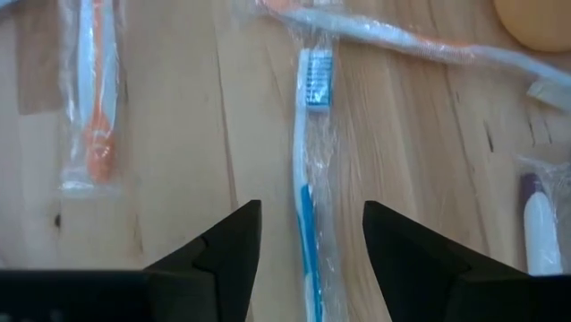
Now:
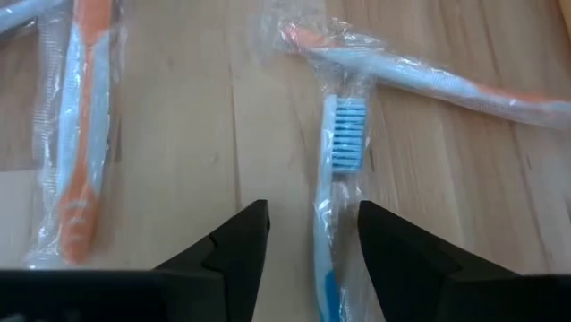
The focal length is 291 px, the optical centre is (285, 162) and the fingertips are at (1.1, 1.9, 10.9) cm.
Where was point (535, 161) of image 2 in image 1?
[463, 97]
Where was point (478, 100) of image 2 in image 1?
[416, 49]
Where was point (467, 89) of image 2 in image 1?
[407, 41]
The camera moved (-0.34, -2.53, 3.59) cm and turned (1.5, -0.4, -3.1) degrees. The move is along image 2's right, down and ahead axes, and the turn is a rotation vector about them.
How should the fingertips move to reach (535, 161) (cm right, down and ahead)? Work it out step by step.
In image 1: (463, 97)
Lens distortion: small
With the camera's turn undone = (463, 97) rotated by (-1.5, 0.4, 3.1) degrees = (468, 114)
Disparity in x = 468 - 535 = -67 px
Pixels from centre = 468 - 285 = 183 px
Depth = (focal length * move right - pixels from centre * move ahead) / disparity = (291 * (-0.34) - 183 * 3.59) / (-67) = (-98.94 - 656.97) / (-67) = -755.91 / (-67) = 11.3 cm
Right of the camera = (x - centre x) * depth / focal length = (535 - 285) * 11.3 / 291 = 9.7 cm
Down from the camera = (y - centre y) * depth / focal length = (161 - 162) * 11.3 / 291 = 0.0 cm
Offset = (right, down, depth) - fingertips = (9.7, 0.0, 11.3) - (1.1, 1.9, 10.9) = (8.6, -1.9, 0.4) cm
Between the fingers? no
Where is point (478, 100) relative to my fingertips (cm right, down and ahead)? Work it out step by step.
In image 1: (416, 49)
Lens distortion: small
With the camera's turn undone = (416, 49) rotated by (-1.5, 0.4, 3.1) degrees = (423, 65)
Disparity in x = 423 - 478 = -55 px
Pixels from centre = 423 - 285 = 138 px
Depth = (focal length * move right - pixels from centre * move ahead) / disparity = (291 * (-0.34) - 138 * 3.59) / (-55) = (-98.94 - 495.42) / (-55) = -594.36 / (-55) = 10.8 cm
Right of the camera = (x - centre x) * depth / focal length = (478 - 285) * 10.8 / 291 = 7.2 cm
Down from the camera = (y - centre y) * depth / focal length = (100 - 162) * 10.8 / 291 = -2.3 cm
Offset = (right, down, depth) - fingertips = (7.2, -2.3, 10.8) - (1.1, 1.9, 10.9) = (6.1, -4.2, -0.1) cm
Between the fingers? no
